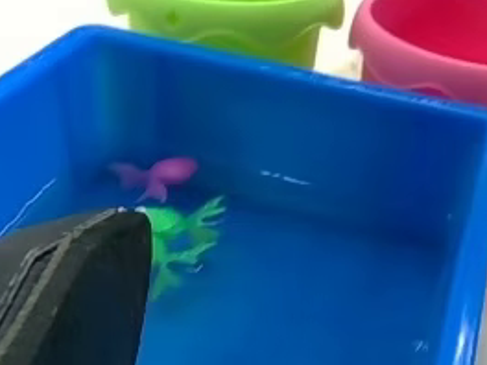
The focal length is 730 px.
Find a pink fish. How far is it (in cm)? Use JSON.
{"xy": [170, 172], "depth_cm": 33.3}
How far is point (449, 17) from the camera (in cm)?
39.7
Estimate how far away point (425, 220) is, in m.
0.326
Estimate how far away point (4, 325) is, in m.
0.063
